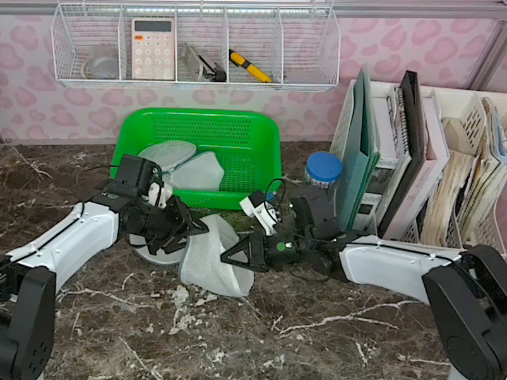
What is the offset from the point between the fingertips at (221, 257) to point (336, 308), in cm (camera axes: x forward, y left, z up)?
5.0, -23.1, -11.0
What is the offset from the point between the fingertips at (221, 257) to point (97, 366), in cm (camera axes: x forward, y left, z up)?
-1.8, 23.0, -19.7
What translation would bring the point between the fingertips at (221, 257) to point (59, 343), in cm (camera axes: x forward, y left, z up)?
1.0, 30.8, -16.5
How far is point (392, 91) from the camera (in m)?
0.939
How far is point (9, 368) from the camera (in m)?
0.488
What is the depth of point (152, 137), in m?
1.206
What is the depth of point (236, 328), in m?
0.910
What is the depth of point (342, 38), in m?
1.055
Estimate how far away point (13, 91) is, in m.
1.155
